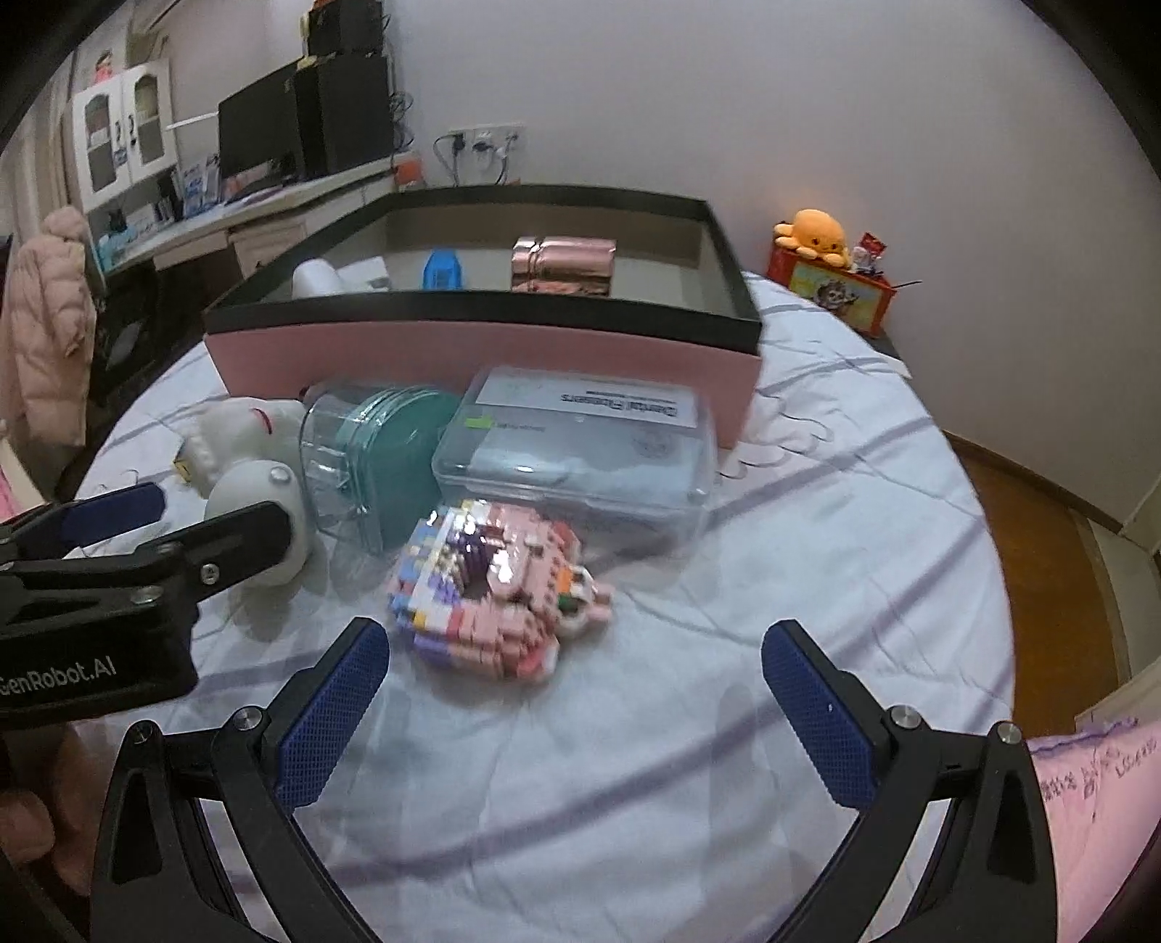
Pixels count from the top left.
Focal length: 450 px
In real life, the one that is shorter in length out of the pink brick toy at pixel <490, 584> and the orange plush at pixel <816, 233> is the pink brick toy.
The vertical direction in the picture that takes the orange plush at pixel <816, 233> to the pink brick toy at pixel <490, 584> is down.
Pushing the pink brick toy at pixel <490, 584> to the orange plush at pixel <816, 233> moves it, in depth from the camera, farther
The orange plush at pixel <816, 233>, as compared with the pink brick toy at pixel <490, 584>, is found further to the right in the image.
